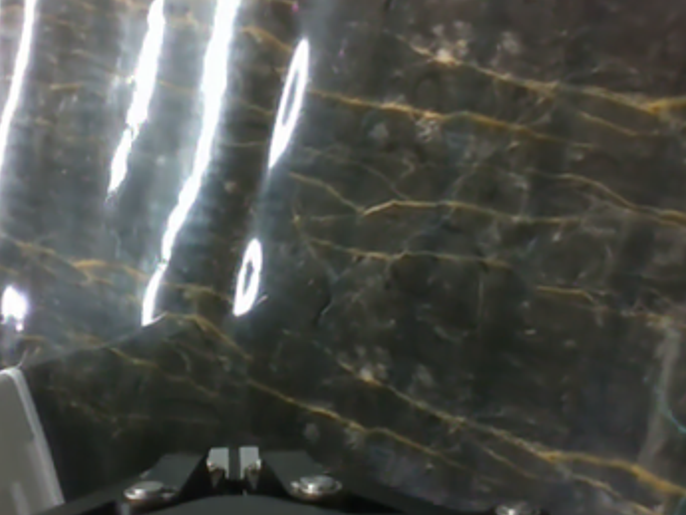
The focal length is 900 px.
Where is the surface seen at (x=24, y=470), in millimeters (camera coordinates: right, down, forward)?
(-165, 110, 457)

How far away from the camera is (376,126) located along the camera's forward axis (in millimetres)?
393

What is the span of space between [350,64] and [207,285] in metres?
0.131

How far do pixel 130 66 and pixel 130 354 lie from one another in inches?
5.94

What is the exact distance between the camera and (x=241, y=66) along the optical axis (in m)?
0.417

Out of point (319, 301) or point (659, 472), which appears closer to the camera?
point (659, 472)

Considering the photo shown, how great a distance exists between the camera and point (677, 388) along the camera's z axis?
35.9 cm

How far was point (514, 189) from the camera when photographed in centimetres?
37.3

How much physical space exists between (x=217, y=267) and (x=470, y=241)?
0.417 ft

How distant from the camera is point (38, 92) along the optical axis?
0.470 metres

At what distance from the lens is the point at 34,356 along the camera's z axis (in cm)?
49.8

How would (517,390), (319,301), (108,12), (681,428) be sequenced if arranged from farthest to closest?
(108,12) → (319,301) → (517,390) → (681,428)

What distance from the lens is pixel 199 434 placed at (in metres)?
0.456

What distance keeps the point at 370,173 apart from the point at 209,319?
4.48 inches

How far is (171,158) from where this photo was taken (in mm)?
440

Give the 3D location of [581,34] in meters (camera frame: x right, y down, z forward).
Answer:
(0.091, -0.086, 0.355)

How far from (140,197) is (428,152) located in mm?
155

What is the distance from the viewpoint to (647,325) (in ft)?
1.181

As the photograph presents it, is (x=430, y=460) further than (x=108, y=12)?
No

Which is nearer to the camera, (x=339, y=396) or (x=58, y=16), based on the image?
(x=339, y=396)

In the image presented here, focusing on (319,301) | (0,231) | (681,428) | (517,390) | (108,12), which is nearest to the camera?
(681,428)

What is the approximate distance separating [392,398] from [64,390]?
196 mm

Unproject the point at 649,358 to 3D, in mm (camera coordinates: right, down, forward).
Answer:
(116, 38, 362)
